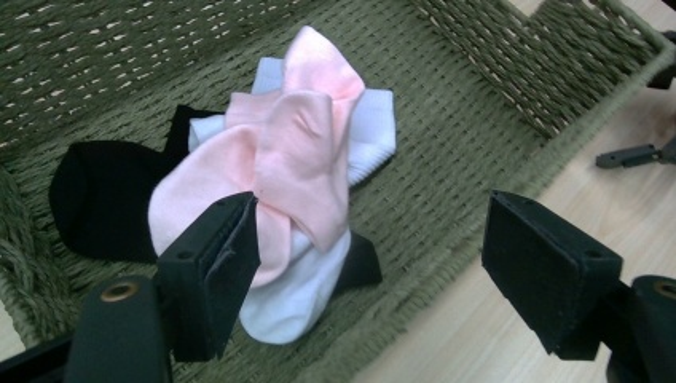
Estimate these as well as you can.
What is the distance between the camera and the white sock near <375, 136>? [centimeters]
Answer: around 28.0 centimeters
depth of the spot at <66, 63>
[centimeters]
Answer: around 22.8 centimeters
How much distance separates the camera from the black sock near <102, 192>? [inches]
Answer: around 9.1 inches
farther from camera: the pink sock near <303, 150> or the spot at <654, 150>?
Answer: the spot at <654, 150>
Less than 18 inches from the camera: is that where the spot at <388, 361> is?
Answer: yes
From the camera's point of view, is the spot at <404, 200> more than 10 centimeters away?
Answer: yes
